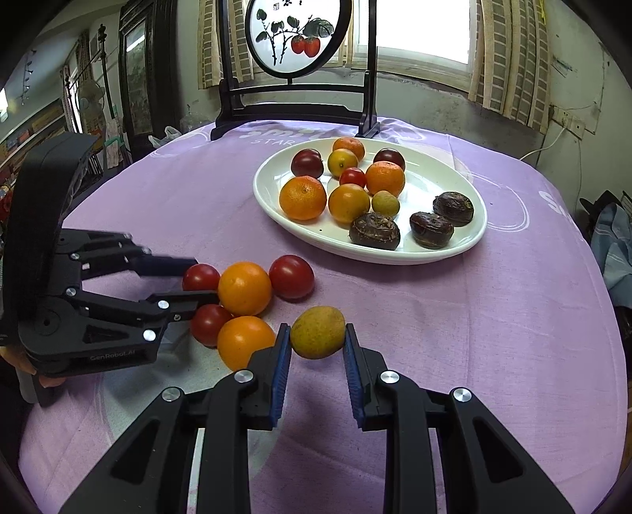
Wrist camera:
[request] Determine if the white plate at (x=429, y=177) sits right or left of the tomatoe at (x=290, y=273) in the picture.
A: left
B: right
[reply] B
[request] Looking at the picture, would you say the firm yellow fruit at (x=316, y=334) is left or right of the white plate at (x=429, y=177)?
A: right
B: left
[reply] B
[request] Is the firm yellow fruit at (x=316, y=334) narrow enough for the robot's fingers, which open to 0.01 m?
A: Yes
B: No
[reply] B
[request] Is the firm yellow fruit at (x=316, y=334) down or up from the white plate at (x=429, y=177), going by the image?
A: down
B: up
[reply] A
[request] quick one: in the image, would the white plate at (x=429, y=177) go down or up to get to the tomatoe?
A: up
B: down
[reply] B
